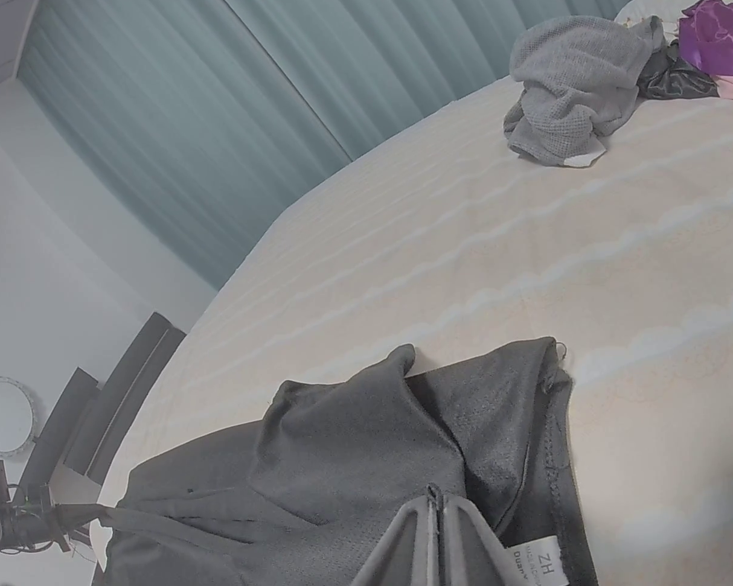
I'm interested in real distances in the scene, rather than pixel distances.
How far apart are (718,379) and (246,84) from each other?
1.92 metres

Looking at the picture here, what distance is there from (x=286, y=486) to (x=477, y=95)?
1092 mm

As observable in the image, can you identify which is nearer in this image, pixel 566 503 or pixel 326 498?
pixel 566 503

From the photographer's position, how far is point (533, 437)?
0.11 metres

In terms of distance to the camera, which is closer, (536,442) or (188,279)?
(536,442)

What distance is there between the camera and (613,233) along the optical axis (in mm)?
164

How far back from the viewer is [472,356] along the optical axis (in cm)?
17.4

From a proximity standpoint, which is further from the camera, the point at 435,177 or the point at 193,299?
the point at 193,299

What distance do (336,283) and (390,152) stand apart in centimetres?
64.0

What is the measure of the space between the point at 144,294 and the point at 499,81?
8.666 ft

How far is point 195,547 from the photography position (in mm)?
179

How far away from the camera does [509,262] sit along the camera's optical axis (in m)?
0.21

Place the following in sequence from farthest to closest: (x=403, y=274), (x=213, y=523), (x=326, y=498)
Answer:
(x=403, y=274)
(x=213, y=523)
(x=326, y=498)

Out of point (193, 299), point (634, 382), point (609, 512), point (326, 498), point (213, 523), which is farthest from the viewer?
point (193, 299)

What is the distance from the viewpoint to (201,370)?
0.55 metres

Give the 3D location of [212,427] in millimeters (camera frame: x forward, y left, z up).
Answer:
(356, 197, -158)

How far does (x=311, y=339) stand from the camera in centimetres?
32.8

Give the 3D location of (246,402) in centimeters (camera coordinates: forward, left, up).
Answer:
(33.5, 13.8, -11.7)

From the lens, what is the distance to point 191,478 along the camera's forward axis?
0.28 m

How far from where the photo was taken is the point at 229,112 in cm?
158.4

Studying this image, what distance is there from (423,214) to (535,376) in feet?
0.94

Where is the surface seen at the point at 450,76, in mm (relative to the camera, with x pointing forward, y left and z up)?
(1189, -313, 936)
